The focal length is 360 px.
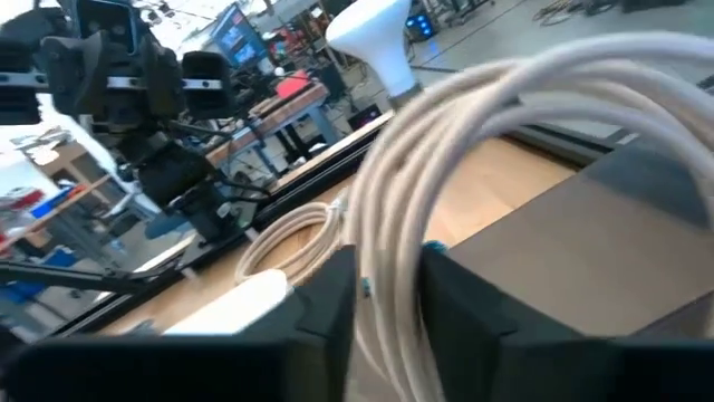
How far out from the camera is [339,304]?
70 mm

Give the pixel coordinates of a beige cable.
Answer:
[447,168]

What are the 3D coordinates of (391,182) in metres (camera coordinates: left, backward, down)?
(-0.010, -0.108, -0.005)

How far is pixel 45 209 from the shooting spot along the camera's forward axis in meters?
4.303

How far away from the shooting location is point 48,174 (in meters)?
4.391

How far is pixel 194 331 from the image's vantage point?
0.699ft

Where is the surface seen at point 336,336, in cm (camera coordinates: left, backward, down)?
(0.4, -6.5, 2.4)

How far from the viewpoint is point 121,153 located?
411mm

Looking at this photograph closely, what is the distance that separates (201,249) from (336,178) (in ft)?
0.709

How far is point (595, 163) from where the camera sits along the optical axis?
25.6 cm

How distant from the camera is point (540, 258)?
219 millimetres

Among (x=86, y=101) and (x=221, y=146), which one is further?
(x=221, y=146)

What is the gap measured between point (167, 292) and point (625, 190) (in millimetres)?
542

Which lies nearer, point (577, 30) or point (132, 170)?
point (132, 170)

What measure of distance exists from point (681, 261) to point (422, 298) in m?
0.155

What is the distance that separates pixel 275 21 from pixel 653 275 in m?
4.465

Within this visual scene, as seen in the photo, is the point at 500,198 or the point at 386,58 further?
the point at 386,58

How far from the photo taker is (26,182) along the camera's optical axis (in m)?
4.245
